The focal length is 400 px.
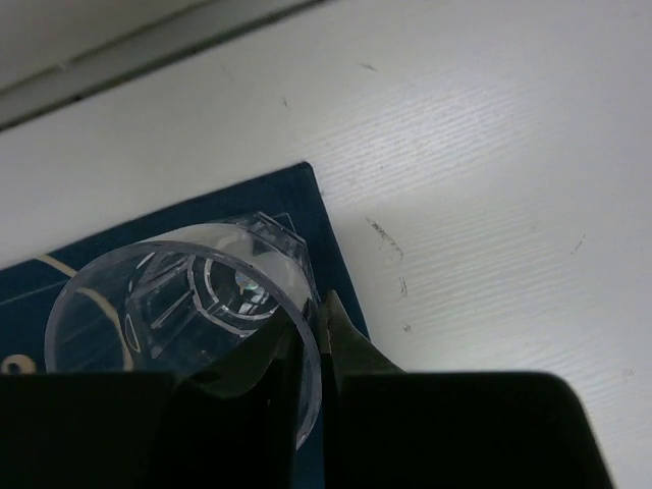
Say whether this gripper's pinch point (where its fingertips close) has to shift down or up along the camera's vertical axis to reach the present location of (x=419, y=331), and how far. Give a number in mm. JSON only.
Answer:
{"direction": "down", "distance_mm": 26}

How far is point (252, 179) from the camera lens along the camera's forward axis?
0.703ft

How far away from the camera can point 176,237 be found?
20.7 cm

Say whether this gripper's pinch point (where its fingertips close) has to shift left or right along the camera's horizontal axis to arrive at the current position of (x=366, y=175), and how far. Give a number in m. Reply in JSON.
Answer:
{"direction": "right", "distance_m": 0.025}

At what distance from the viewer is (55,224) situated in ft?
0.73

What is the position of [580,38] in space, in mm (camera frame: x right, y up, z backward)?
(127, 105, -200)

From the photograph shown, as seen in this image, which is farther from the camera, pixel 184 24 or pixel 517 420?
pixel 184 24

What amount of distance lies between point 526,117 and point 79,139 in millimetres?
238

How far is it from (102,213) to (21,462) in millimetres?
220

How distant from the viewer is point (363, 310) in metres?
0.22

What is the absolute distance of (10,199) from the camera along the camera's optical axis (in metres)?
0.22

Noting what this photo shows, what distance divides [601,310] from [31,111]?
33.0 cm

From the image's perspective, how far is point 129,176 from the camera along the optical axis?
0.22m

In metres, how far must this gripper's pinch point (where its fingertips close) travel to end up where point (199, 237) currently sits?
0.08

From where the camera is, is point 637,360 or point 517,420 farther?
point 637,360

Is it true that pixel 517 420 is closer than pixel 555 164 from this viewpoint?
Yes

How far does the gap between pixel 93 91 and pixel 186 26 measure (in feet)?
0.20

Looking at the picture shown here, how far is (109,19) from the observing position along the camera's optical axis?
0.20 meters

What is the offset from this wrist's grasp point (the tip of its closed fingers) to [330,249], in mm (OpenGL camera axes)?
(7, 18, -66)

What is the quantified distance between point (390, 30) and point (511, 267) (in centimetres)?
13.8

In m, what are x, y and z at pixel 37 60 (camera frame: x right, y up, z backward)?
(-0.155, 0.100, -0.213)

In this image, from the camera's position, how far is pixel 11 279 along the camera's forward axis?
0.23 meters

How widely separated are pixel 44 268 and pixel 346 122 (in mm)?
187

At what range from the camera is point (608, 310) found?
8.31 inches

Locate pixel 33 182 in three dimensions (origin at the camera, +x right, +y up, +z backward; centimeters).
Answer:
(-16.5, 3.6, -22.2)
